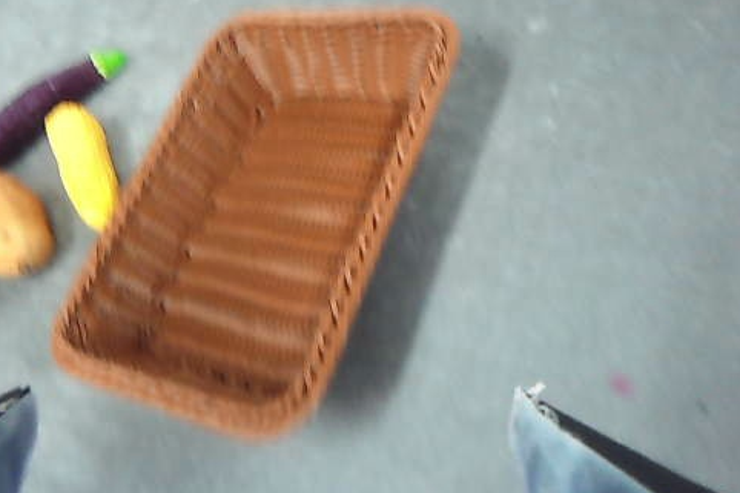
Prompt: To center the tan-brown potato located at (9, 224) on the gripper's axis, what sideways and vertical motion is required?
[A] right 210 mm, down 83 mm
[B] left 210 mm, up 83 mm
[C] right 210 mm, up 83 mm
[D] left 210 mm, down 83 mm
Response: [D]

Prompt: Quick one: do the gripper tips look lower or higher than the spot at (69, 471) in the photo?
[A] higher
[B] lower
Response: [A]

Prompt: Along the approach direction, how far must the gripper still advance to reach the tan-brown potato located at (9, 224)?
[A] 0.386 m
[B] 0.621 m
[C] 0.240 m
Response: [A]

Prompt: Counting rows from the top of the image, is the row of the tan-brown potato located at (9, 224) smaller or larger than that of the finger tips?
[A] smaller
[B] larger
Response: [A]

